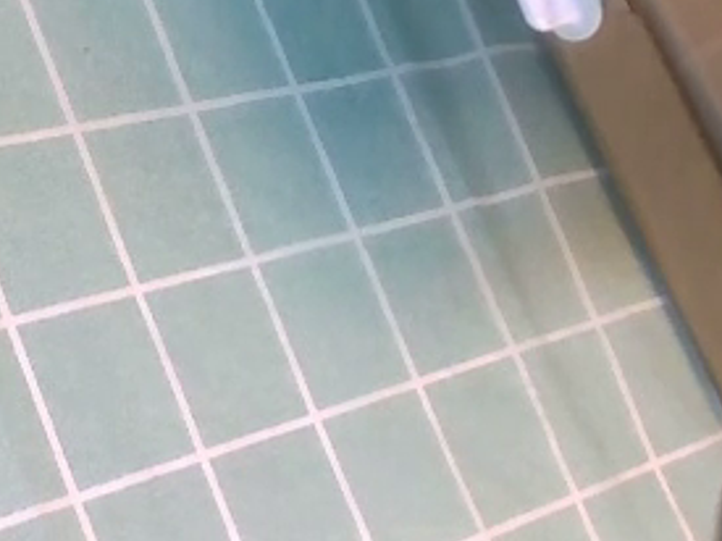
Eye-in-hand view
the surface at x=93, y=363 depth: 40.5 centimetres
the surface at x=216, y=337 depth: 43.0 centimetres
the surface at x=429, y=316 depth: 47.7 centimetres
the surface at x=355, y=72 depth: 49.8 centimetres
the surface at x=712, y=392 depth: 53.5 centimetres
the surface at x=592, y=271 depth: 52.5 centimetres
